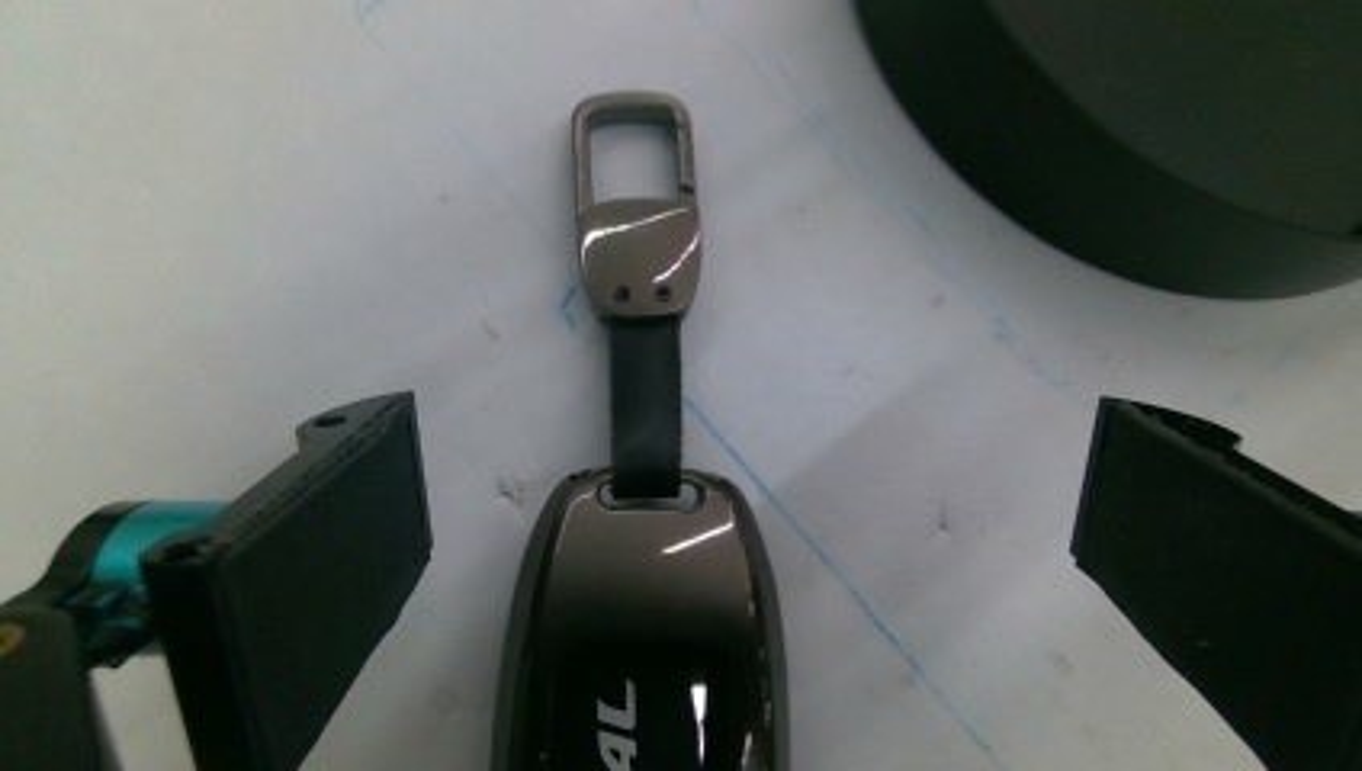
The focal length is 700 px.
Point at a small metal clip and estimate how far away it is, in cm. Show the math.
Location: (637, 232)
Opposite edges: (576, 208), (695, 202)
Apparent size = √((695 − 576)² + (208 − 202)²) = 119 px
Real size ≈ 2.0 cm
Depth = focal length × real size / apparent size = 700 × 2.0 / 119 = 11.8 cm
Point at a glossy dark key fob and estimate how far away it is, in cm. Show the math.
Location: (644, 653)
Opposite edges: (512, 621), (778, 621)
Apparent size = 778 − 512 = 266 px
Real size ≈ 3.9 cm
Depth = focal length × real size / apparent size = 700 × 3.9 / 266 = 10.3 cm
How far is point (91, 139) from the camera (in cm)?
12.1
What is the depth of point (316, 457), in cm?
7.3
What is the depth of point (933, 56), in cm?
12.1
